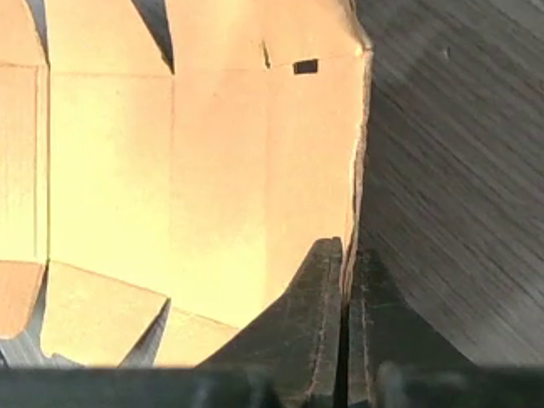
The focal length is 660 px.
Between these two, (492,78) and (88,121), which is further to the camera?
(88,121)

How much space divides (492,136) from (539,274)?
0.046 m

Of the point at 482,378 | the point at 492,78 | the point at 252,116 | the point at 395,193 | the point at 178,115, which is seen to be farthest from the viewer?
the point at 178,115

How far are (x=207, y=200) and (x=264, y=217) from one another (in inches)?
1.33

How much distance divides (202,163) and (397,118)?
0.096m

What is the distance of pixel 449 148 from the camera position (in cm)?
21.5

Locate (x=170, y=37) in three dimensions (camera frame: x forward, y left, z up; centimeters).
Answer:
(30.4, 4.5, 7.6)

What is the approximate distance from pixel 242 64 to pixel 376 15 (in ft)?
0.204

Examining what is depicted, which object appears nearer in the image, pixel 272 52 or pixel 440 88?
pixel 440 88

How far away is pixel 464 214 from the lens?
0.212 metres

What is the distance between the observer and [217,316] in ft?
0.948

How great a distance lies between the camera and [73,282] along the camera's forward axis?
0.343 metres

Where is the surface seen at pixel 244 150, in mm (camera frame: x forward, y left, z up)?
(272, 11, 22)

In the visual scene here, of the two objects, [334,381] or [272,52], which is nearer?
[334,381]

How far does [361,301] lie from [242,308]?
0.582 feet

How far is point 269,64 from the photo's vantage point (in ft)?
0.844

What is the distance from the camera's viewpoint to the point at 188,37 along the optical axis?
28.7 cm

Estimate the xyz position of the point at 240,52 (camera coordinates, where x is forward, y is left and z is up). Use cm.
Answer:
(26.9, 1.2, 6.1)

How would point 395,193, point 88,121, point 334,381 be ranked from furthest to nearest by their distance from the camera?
point 88,121 → point 395,193 → point 334,381

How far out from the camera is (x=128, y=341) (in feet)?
1.064

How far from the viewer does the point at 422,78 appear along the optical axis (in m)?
0.221

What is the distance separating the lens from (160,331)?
316 millimetres

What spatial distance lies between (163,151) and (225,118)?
41mm
